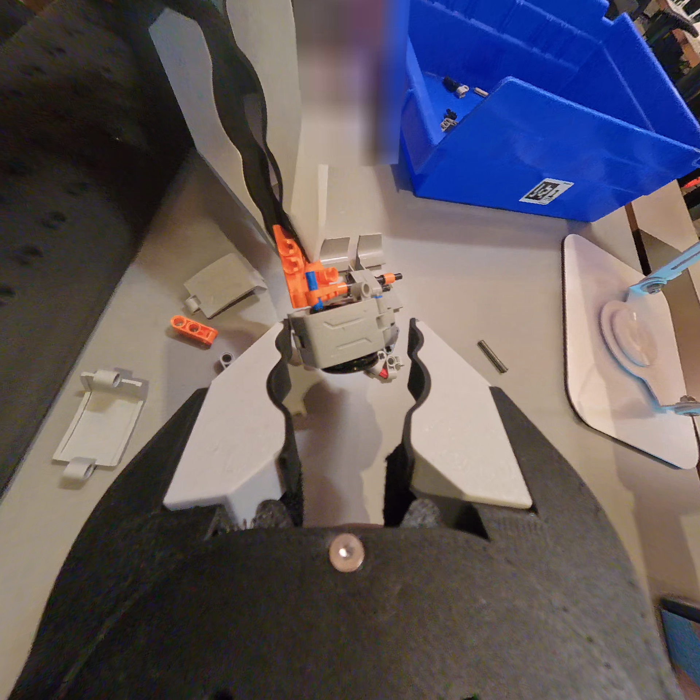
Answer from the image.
I need to know which is nearer the camera, the grey block at (341, 337) or the grey curved panel at (223, 284).
A. the grey block B. the grey curved panel
Answer: A. the grey block
I need to know which is nearer the camera, the orange three-hole beam at (193, 330) or the dark axle at (492, 356).
A. the orange three-hole beam B. the dark axle
Answer: A. the orange three-hole beam
I need to know which is nearer the camera, the light grey flat panel at (100, 420) or the white base plate at (621, 416).
A. the light grey flat panel B. the white base plate
Answer: A. the light grey flat panel
I need to know which is nearer the camera, the point at (0, 81) or the point at (616, 37).
A. the point at (616, 37) B. the point at (0, 81)
Answer: B. the point at (0, 81)
I need to know which is nearer the camera, the point at (625, 522) or the point at (77, 100).
A. the point at (77, 100) B. the point at (625, 522)
Answer: A. the point at (77, 100)
I need to know which is nearer the camera, the point at (52, 245) or the point at (399, 317).
A. the point at (52, 245) B. the point at (399, 317)
Answer: A. the point at (52, 245)
What depth does the camera see the point at (461, 80) at?
A. 35.5 cm B. 18.4 cm C. 132.0 cm D. 68.4 cm
Answer: A. 35.5 cm
Checking: how far is the orange three-hole beam at (193, 330) from the point at (616, 37)?
A. 113.4 cm B. 54.8 cm
Answer: B. 54.8 cm
